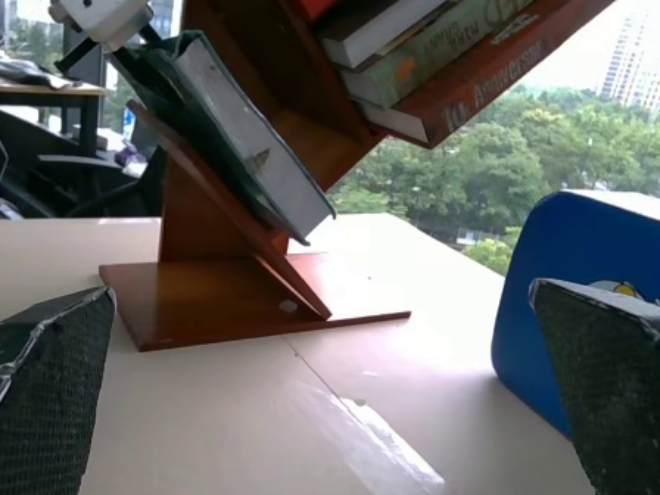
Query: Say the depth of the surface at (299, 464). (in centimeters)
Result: 37.5
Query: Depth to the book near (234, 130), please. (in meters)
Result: 0.380
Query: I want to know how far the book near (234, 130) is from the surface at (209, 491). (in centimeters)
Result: 22.5
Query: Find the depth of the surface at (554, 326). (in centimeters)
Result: 9.8
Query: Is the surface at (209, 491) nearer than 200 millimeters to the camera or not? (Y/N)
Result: N
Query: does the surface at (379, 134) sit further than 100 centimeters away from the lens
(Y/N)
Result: N
